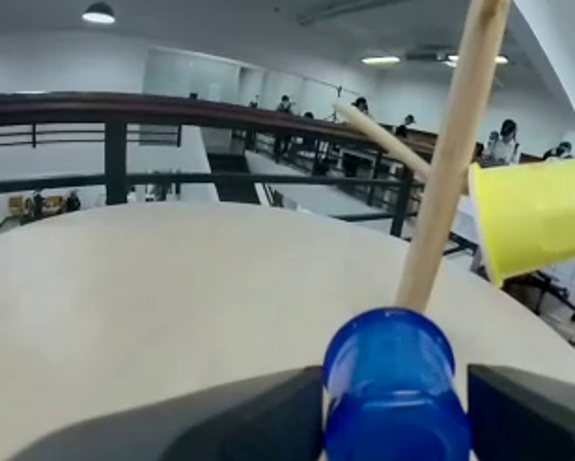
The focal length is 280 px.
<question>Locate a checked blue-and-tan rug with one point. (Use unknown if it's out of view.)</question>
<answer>unknown</answer>
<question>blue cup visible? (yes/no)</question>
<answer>yes</answer>
